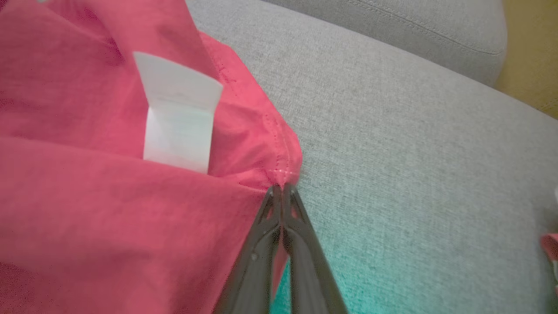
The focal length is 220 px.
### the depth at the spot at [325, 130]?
about 127 mm

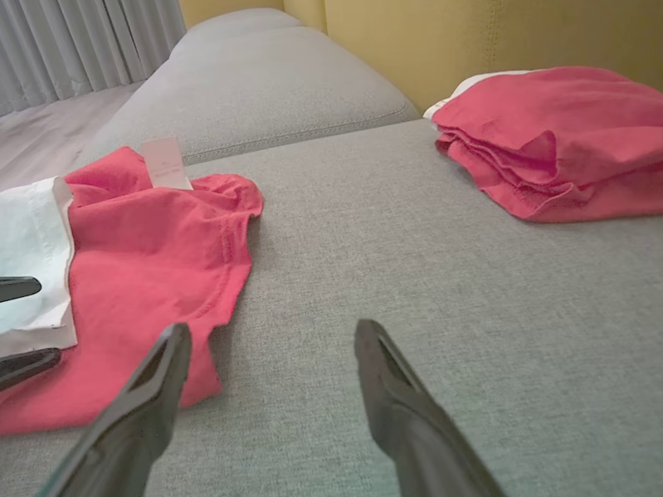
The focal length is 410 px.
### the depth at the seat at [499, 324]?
about 189 mm

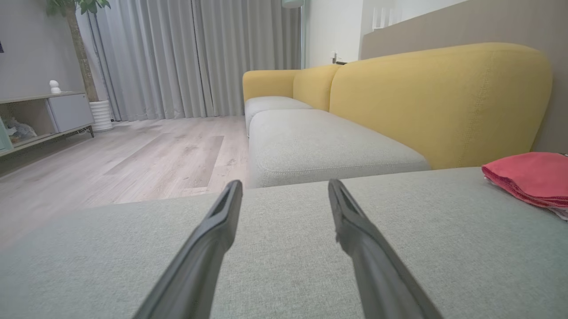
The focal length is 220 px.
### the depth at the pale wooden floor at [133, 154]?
about 1783 mm

